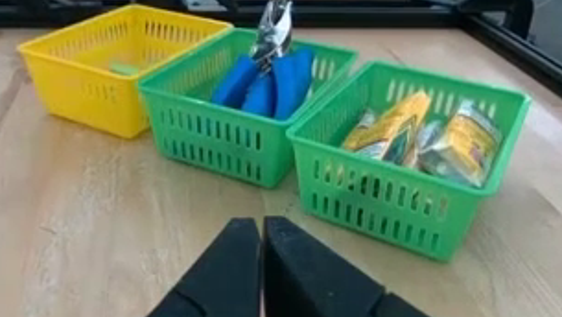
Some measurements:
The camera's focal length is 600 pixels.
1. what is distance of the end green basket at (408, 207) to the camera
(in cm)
32.0 centimeters
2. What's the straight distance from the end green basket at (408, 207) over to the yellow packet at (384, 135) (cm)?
4.9 centimeters
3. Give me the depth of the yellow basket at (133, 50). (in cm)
57.1 centimeters
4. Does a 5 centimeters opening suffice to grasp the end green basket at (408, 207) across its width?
no
